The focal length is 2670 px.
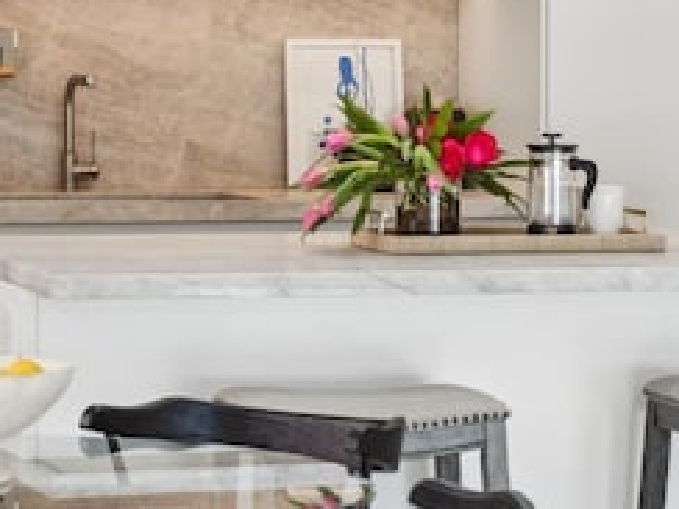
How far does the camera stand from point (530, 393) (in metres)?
4.80

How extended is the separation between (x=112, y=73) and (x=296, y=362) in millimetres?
2457

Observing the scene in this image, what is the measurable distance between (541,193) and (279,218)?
1.46 meters

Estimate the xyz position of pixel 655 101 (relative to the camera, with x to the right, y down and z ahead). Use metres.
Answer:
(0.78, -0.38, 6.67)

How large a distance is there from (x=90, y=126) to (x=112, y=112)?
70mm

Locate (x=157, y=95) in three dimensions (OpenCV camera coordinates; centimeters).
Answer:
(-48, -42, 701)

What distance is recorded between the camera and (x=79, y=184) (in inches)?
272

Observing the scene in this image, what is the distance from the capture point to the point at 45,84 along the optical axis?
6.94 metres

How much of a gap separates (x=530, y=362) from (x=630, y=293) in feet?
0.75

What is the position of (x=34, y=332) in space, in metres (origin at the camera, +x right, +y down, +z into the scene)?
(-0.52, 0.13, 4.57)

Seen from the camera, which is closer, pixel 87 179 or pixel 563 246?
pixel 563 246

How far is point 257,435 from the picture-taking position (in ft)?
12.7

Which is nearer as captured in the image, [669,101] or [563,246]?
[563,246]

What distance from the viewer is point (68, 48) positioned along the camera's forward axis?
22.7 feet

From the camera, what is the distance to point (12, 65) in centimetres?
680

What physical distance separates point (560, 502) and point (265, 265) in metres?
0.73

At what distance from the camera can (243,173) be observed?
7.08 metres

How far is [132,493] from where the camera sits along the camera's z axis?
3.37m

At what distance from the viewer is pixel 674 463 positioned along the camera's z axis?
4916 millimetres

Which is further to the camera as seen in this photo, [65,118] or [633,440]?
[65,118]

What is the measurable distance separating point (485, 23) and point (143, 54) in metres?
0.90
